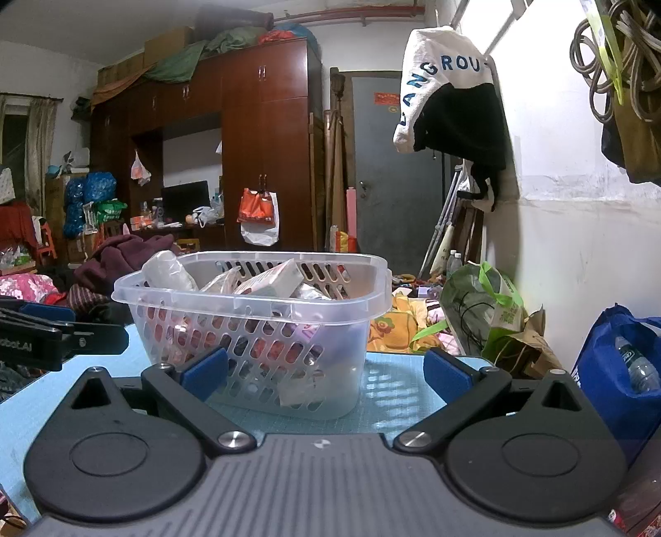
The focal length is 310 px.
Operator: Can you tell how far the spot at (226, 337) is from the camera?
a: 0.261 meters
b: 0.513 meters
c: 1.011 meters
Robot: a: 0.261 meters
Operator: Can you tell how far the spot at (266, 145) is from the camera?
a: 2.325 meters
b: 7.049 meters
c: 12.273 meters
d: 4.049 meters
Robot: a: 2.325 meters
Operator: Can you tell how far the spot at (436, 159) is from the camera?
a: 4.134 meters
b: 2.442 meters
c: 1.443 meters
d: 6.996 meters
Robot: b: 2.442 meters
